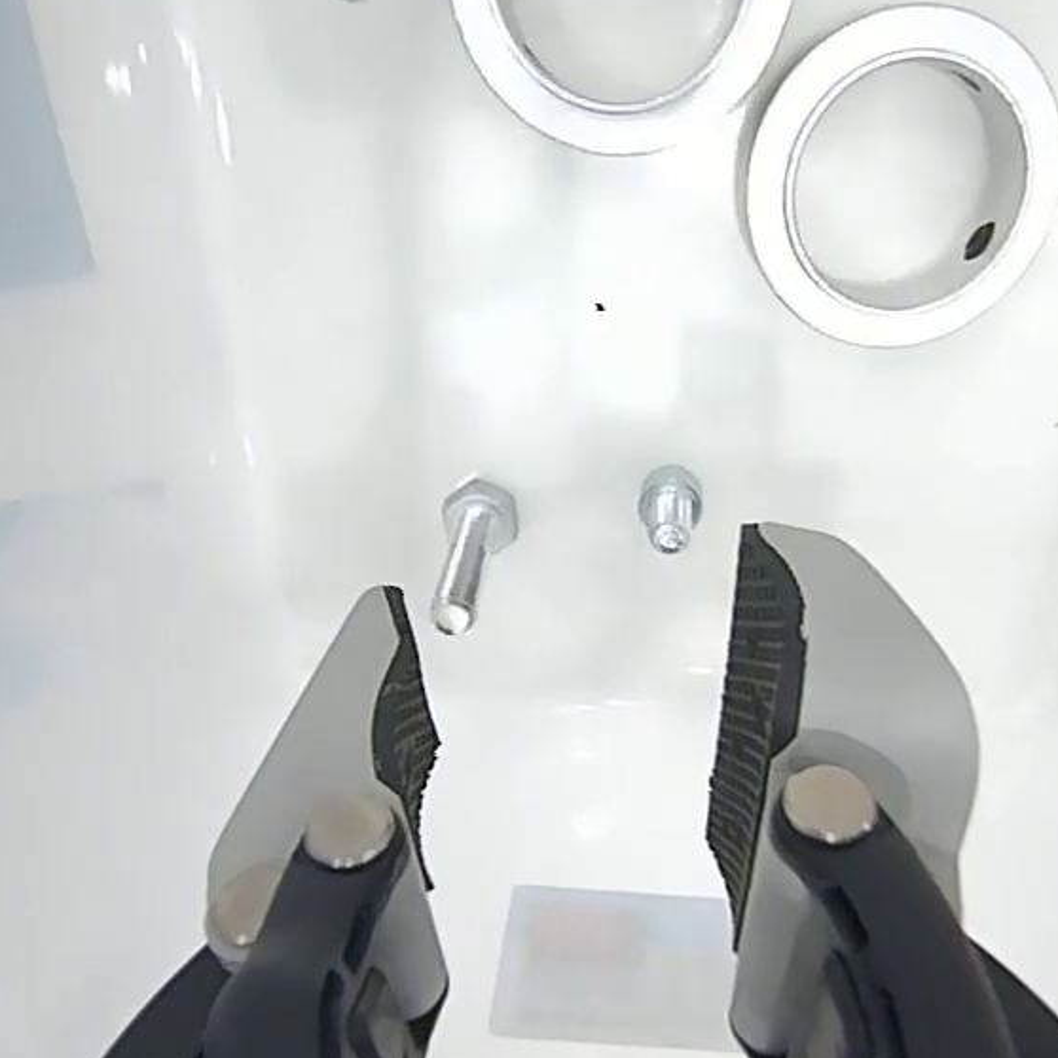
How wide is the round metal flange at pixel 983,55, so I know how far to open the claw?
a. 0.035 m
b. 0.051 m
b. 0.051 m
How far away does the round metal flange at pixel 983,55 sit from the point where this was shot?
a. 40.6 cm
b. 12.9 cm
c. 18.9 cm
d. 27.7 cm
b. 12.9 cm
